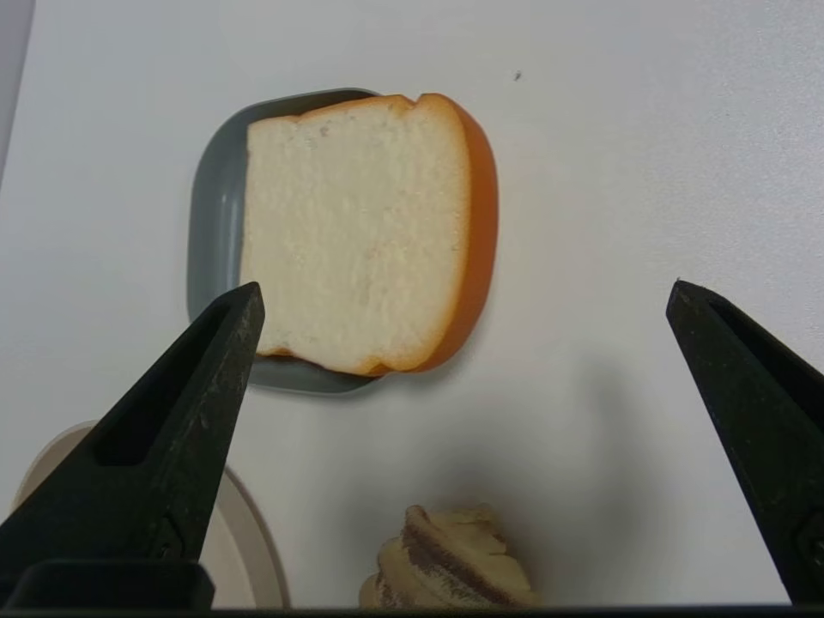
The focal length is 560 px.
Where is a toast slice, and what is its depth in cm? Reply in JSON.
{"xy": [357, 227], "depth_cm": 21.6}
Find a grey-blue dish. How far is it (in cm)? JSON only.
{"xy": [215, 214], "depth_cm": 28.4}
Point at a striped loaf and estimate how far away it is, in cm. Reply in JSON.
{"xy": [447, 558], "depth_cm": 20.1}
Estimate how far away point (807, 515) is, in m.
0.077
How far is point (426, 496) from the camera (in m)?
0.245
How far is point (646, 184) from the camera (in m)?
0.207
